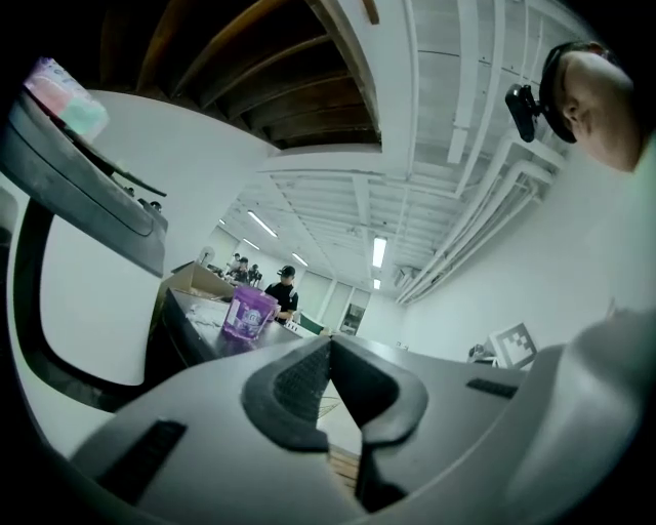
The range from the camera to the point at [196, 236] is 1.2 m.
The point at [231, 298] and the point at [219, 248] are 4.1 m apart.
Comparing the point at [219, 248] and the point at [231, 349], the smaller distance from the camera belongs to the point at [231, 349].
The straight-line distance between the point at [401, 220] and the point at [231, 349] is 2.0 m.
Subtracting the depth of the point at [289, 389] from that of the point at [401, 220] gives 1.8 m.
